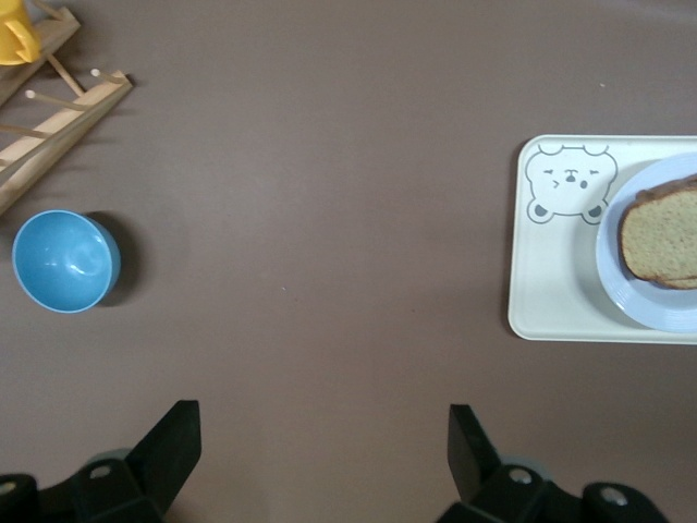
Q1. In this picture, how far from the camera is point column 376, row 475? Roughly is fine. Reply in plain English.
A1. The z-distance from the camera to point column 376, row 475 is 61 centimetres.

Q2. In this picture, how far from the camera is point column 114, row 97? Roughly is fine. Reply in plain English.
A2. The z-distance from the camera to point column 114, row 97 is 55 centimetres.

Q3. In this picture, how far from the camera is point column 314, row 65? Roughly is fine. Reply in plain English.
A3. The z-distance from the camera to point column 314, row 65 is 54 centimetres.

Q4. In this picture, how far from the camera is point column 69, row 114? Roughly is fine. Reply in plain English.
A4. The z-distance from the camera to point column 69, row 114 is 54 centimetres.

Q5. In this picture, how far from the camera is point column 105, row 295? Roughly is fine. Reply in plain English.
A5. The z-distance from the camera to point column 105, row 295 is 56 centimetres.

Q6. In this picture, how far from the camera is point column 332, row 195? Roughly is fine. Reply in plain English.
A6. The z-distance from the camera to point column 332, row 195 is 56 centimetres.

